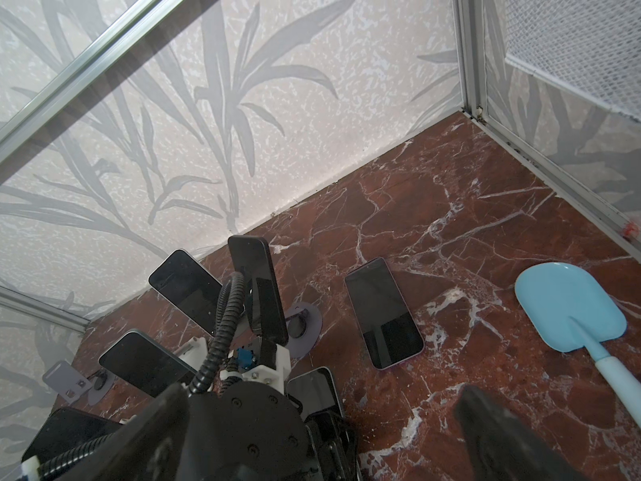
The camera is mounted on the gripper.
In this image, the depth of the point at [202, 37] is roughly 44cm.
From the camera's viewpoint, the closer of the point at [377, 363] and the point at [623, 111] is the point at [623, 111].
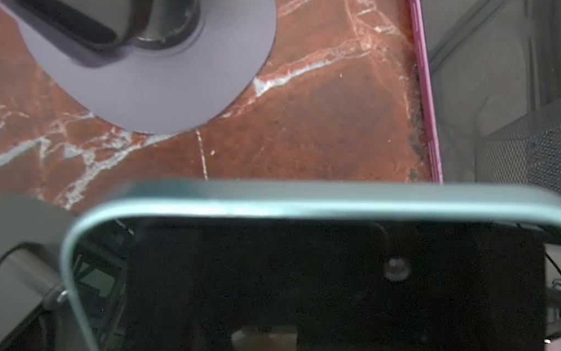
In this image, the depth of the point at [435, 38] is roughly 15cm.
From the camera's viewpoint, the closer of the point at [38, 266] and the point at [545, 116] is the point at [38, 266].
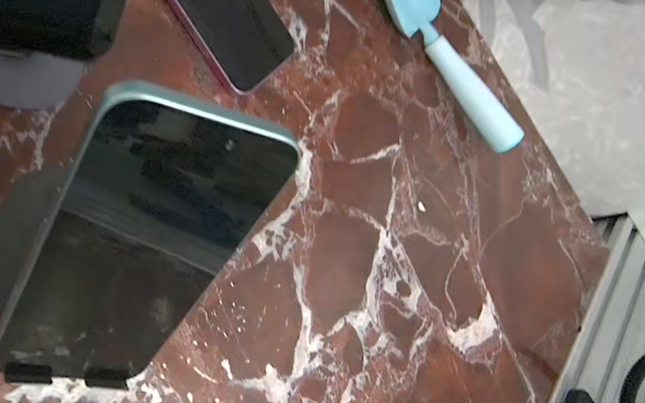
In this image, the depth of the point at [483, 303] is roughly 48cm.
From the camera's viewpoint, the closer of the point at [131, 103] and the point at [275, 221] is the point at [131, 103].
